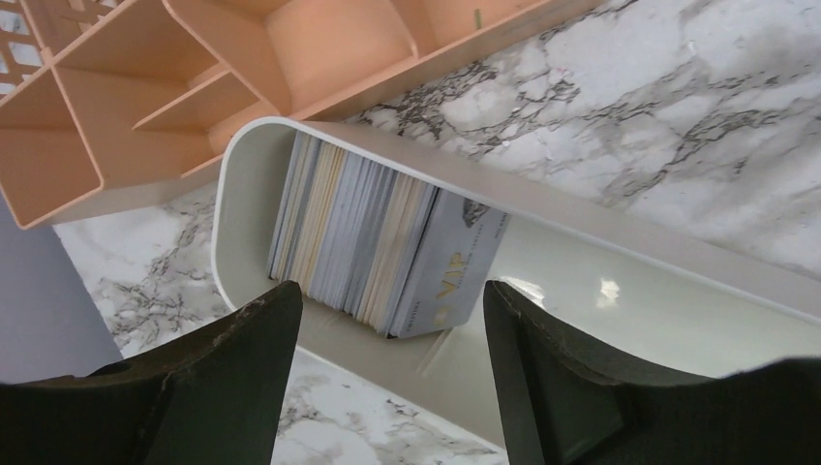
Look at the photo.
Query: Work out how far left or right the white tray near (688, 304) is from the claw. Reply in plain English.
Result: I need to move sideways to line up with the white tray near (688, 304), and the move is 14cm right.
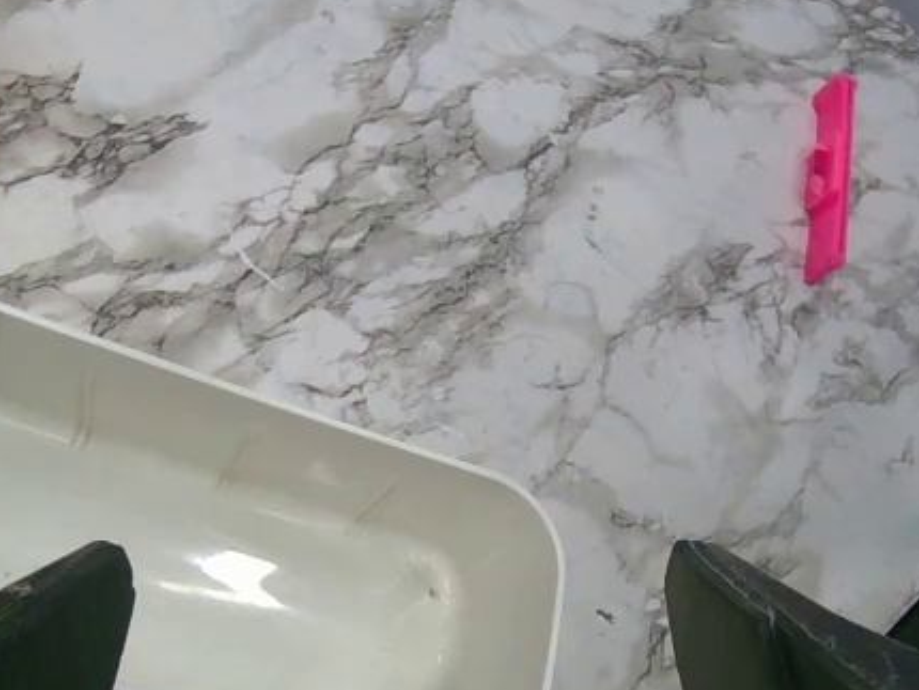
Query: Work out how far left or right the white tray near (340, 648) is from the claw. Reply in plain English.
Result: I need to move sideways to line up with the white tray near (340, 648), and the move is 3cm left.
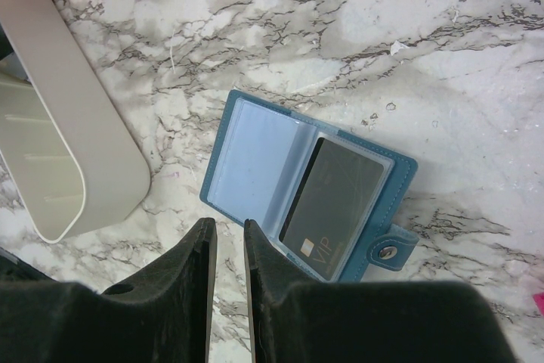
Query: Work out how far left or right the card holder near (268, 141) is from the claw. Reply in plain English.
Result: I need to move sideways to line up with the card holder near (268, 141), and the move is 3cm right.
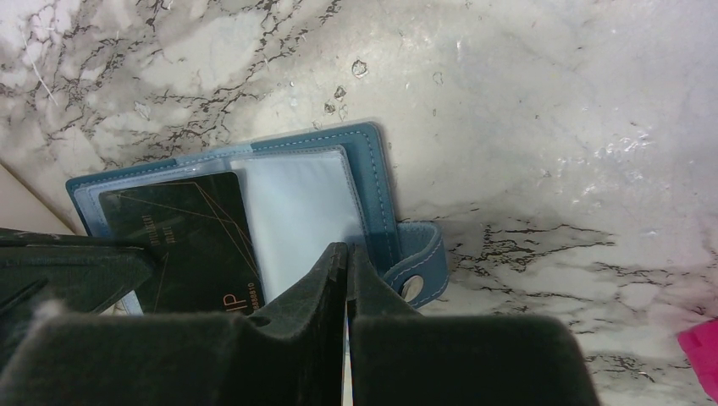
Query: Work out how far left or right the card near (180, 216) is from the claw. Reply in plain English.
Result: I need to move sideways to line up with the card near (180, 216), and the move is 8cm left.
